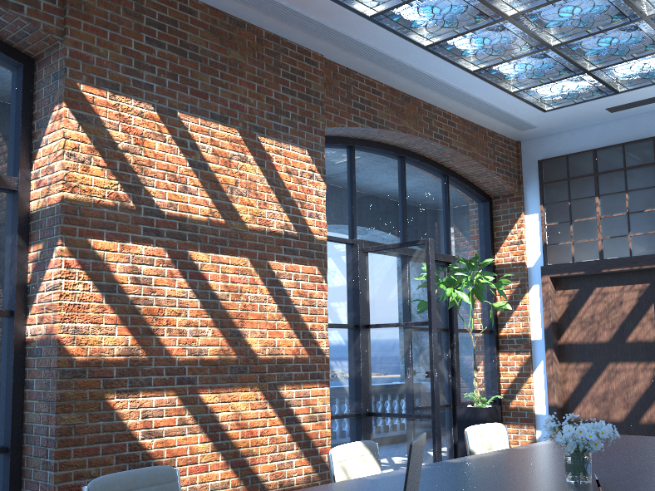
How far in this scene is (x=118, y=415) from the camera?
450 centimetres

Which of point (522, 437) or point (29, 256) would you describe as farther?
point (522, 437)

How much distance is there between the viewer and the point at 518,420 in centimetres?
873

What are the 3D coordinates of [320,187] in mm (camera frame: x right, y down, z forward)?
(-61, -488, 6211)

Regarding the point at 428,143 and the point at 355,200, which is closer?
the point at 355,200

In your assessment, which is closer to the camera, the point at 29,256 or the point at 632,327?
the point at 29,256

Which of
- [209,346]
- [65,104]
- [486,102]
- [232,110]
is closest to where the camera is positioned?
[65,104]

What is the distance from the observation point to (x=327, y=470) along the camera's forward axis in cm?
587

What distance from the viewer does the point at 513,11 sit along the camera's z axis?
19.0ft

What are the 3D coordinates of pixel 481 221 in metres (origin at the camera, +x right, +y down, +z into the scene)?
(1.90, -0.29, 9.19)

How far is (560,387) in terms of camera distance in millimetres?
8549

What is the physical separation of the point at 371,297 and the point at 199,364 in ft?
8.20

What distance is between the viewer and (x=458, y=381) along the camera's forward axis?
823 centimetres

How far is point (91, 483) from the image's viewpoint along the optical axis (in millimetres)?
2834

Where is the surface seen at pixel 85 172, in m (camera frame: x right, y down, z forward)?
(-1.50, -0.45, 4.53)

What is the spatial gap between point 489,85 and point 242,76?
2.74 metres

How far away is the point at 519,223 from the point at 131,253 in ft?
18.4

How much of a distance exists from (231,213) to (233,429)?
5.13ft

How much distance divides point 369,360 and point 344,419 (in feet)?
2.03

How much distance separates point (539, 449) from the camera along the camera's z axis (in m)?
4.57

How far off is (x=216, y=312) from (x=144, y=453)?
1096mm

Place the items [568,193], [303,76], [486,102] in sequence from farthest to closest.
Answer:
[568,193], [486,102], [303,76]

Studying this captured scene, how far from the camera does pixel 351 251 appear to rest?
7.19 meters
